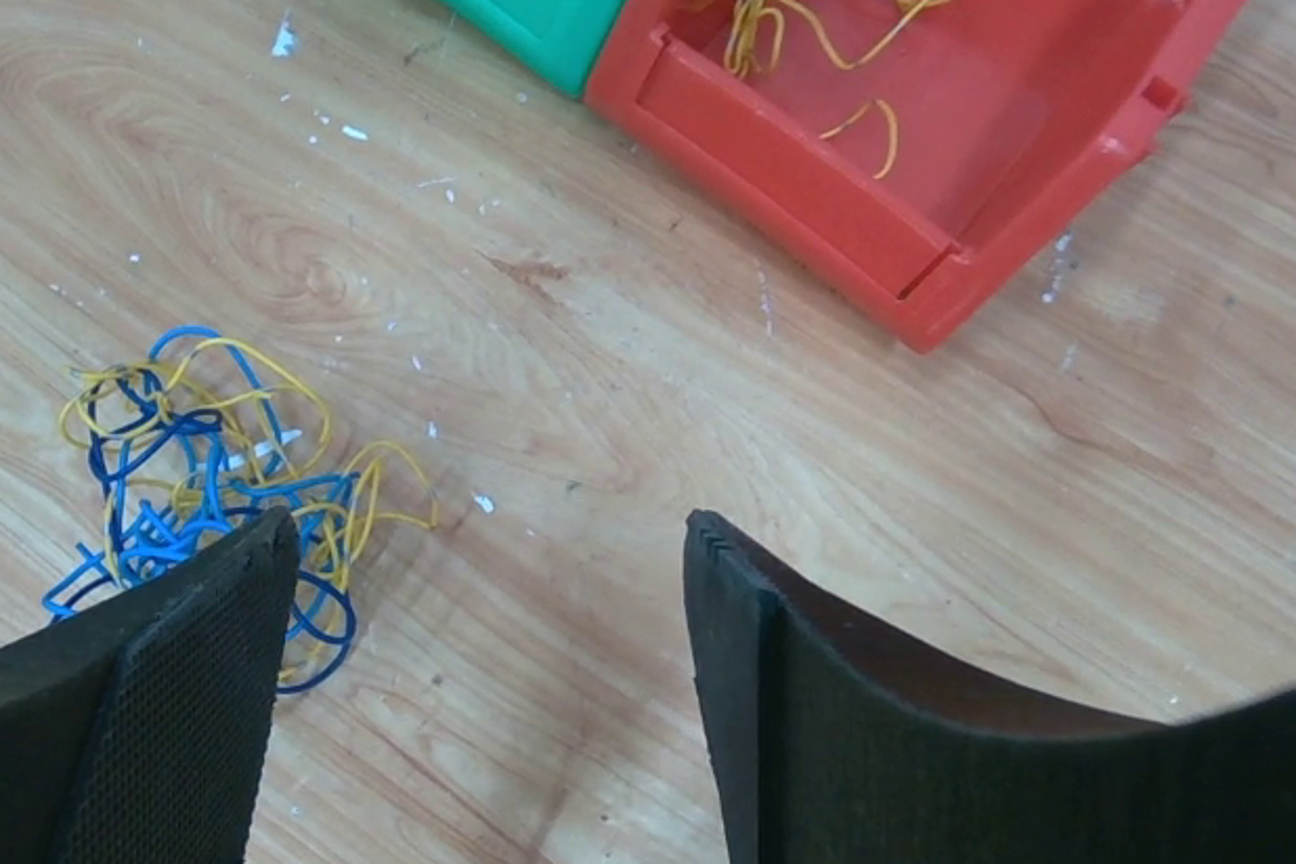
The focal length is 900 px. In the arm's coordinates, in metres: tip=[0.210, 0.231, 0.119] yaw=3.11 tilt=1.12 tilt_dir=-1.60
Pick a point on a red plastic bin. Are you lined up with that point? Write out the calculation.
Red plastic bin: pixel (1034, 80)
Going straight down, the gripper lands at: (516, 583)
Gap right in the picture: about 0.163 m
Gap up in the picture: about 0.154 m
Picture right, in the arm's axes = (cos(yaw), sin(yaw)) = (cos(3.11), sin(3.11)) = (-1.000, 0.032)
Picture up, in the arm's axes = (-sin(yaw), cos(yaw)) = (-0.032, -1.000)
Move = gap right * picture right + gap up * picture up = 0.163 * (-1.000, 0.032) + 0.154 * (-0.032, -1.000) = (-0.168, -0.149) m
New position = tip + move = (0.210, 0.231) + (-0.168, -0.149) = (0.042, 0.082) m
Length of the move = sqrt((-0.168)^2 + (-0.149)^2) = 0.225 m
Lined up (within 0.02 m)? 0.225 >= 0.02, so no
